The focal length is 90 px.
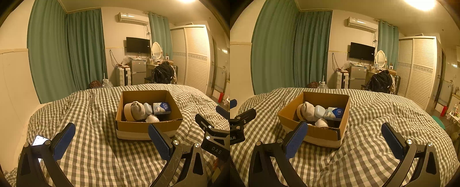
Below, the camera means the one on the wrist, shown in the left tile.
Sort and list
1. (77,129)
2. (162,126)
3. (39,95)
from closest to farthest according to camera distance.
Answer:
(162,126)
(77,129)
(39,95)

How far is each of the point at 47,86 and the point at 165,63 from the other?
6.437ft

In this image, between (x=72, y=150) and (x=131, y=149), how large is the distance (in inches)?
7.28

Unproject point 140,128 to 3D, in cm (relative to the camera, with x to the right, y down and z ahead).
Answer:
(8.2, 8.5, 23.3)

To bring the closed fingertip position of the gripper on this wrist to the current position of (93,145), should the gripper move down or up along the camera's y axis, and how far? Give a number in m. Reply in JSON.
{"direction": "down", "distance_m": 0.104}

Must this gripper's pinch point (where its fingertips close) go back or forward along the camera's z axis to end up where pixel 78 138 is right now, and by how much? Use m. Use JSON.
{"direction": "forward", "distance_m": 0.091}

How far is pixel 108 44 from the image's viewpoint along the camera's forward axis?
196.9 cm

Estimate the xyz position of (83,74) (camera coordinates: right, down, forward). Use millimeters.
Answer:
(-736, -635, 2222)

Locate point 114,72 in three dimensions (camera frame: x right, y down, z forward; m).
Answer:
(0.071, -0.696, 2.276)

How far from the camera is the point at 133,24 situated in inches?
69.86

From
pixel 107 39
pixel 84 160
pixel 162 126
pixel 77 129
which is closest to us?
pixel 84 160

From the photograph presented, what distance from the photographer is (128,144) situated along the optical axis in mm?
276

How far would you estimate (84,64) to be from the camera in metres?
2.123

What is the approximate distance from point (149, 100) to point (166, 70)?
1256mm

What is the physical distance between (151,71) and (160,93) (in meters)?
2.005

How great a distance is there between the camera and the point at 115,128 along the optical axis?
0.340 metres

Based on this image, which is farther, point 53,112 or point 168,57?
point 168,57

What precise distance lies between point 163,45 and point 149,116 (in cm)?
287.9

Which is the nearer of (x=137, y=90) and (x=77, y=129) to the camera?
(x=77, y=129)

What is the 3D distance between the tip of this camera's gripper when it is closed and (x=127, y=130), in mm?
139

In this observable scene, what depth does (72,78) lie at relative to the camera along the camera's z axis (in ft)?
6.891

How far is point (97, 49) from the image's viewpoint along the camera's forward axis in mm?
2037

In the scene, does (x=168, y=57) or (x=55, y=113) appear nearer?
(x=55, y=113)

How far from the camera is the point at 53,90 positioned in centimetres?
104.2

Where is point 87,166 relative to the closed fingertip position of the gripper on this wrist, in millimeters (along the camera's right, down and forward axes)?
(-57, 131, 32)

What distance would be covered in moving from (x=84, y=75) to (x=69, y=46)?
0.932 meters

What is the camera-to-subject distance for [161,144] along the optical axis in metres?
0.071
